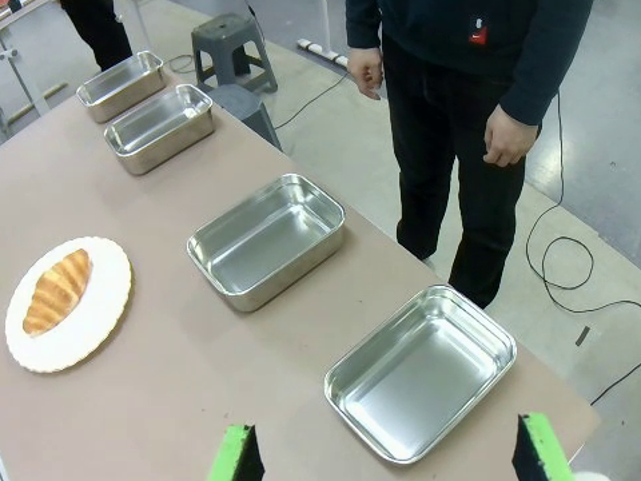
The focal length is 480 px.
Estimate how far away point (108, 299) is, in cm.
59.4
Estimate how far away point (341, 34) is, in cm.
265.9
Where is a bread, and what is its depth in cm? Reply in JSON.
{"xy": [60, 289], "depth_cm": 57.9}
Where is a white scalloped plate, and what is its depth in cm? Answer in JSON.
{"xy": [55, 350], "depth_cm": 55.6}
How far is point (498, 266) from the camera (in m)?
1.34
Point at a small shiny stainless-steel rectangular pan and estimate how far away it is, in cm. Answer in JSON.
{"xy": [253, 250], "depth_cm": 63.6}
